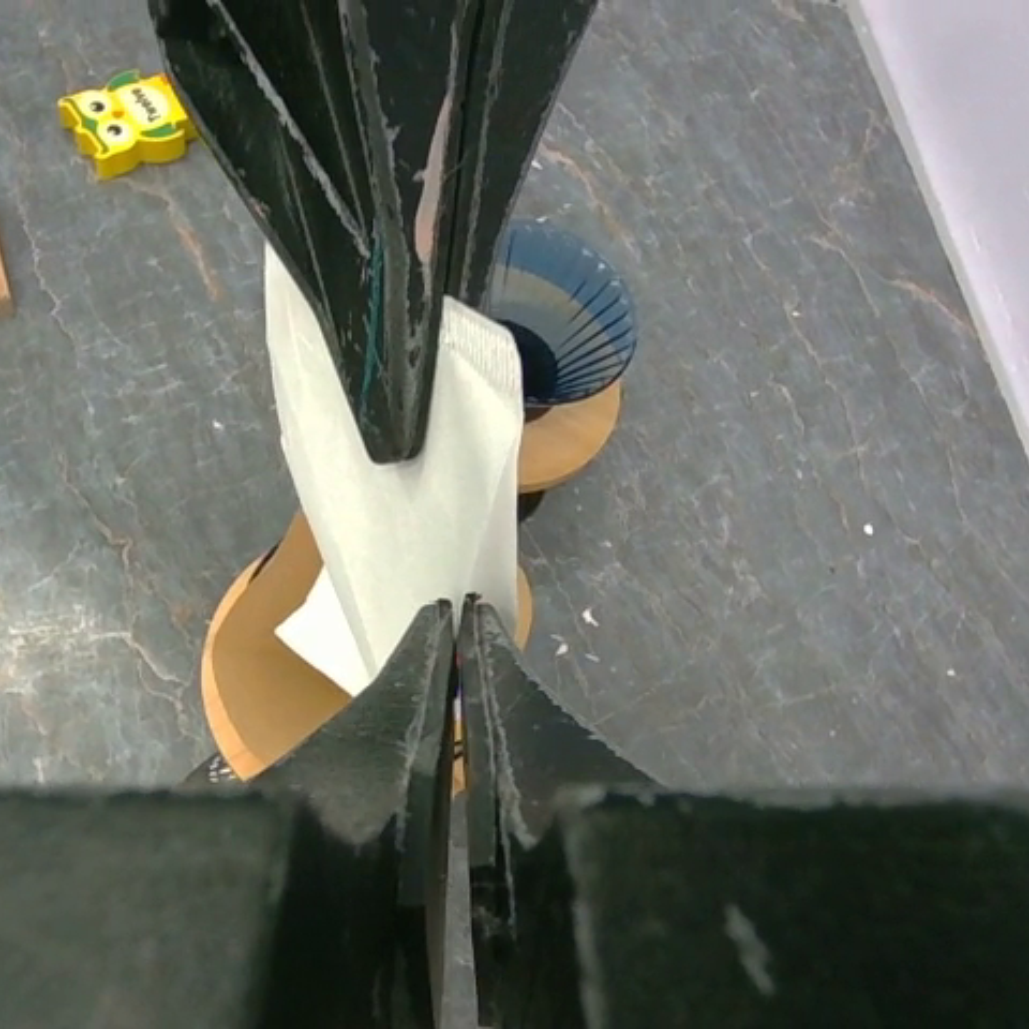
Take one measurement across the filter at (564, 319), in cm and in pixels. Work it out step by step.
Actual span ≈ 8.7 cm
Edge pixels: (521, 223), (597, 391)
Span in pixels = √((597 − 521)² + (391 − 223)²) = 184 px
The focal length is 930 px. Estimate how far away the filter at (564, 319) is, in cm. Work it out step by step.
Distance from the camera = focal length × actual span / span in pixels = 930 × 8.7 / 184 = 44.0 cm
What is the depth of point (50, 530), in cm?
45.8
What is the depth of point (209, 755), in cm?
43.8
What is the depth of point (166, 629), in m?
0.454
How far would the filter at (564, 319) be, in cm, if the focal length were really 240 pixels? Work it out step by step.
Distance from the camera = focal length × actual span / span in pixels = 240 × 8.7 / 184 = 11.3 cm
